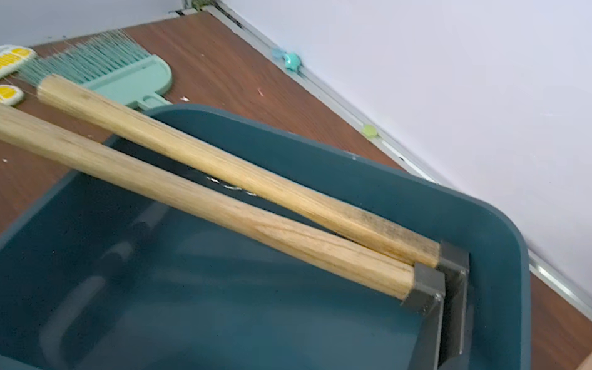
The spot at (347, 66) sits 56.8 cm from the camera.
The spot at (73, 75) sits 58.2 cm from the camera.
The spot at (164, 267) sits 39.3 cm from the camera.
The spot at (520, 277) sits 30.1 cm from the camera.
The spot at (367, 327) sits 34.8 cm from the camera.
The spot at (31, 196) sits 45.9 cm from the camera.
